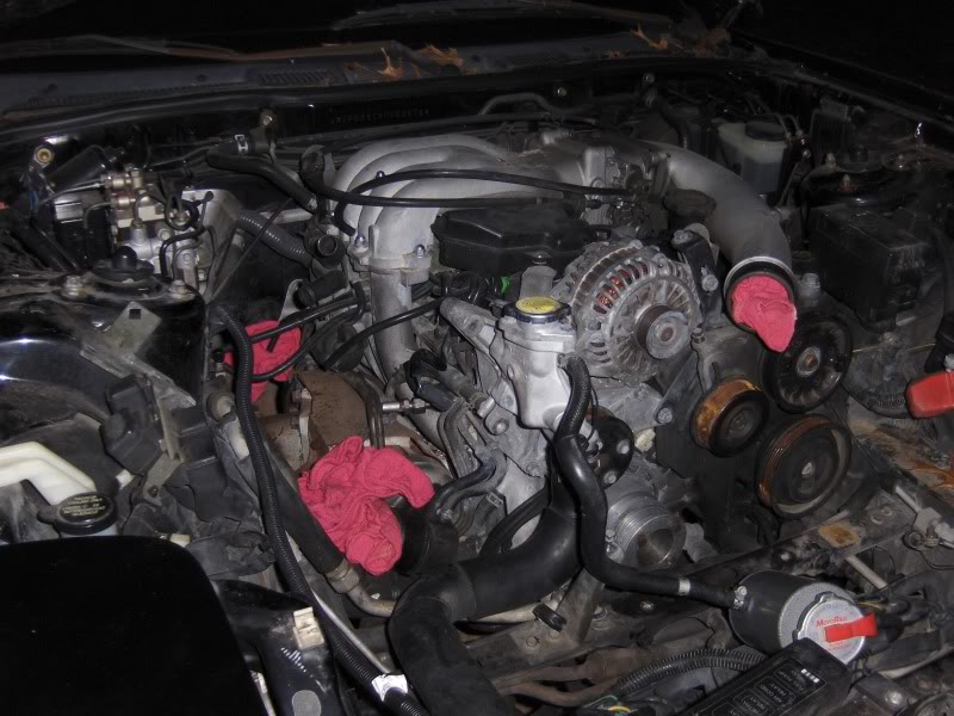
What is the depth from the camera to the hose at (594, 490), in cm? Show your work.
Opposite edges: (568, 359), (735, 607)
Real span across the view ≈ 29.0 cm
Span in pixels = √((735 - 568)² + (607 - 359)²) = 299 px
Focal length ≈ 960 px
Distance = focal length · real span / span in pixels = 960 · 29.0 / 299 = 93.1 cm
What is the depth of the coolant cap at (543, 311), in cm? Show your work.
Opposite edges: (509, 309), (569, 309)
Real span across the view ≈ 6.1 cm
Span in pixels = 569 - 509 = 60 px
Distance = focal length · real span / span in pixels = 960 · 6.1 / 60 = 97.6 cm
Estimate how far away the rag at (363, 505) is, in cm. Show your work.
Opposite edges: (304, 472), (396, 564)
Real span across the view ≈ 13.3 cm
Span in pixels = √((396 - 304)² + (564 - 472)²) = 130 px
Distance = focal length · real span / span in pixels = 960 · 13.3 / 130 = 98.2 cm
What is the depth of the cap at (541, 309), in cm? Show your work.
Opposite edges: (504, 314), (569, 314)
Real span across the view ≈ 6.8 cm
Span in pixels = 569 - 504 = 65 px
Distance = focal length · real span / span in pixels = 960 · 6.8 / 65 = 100.4 cm
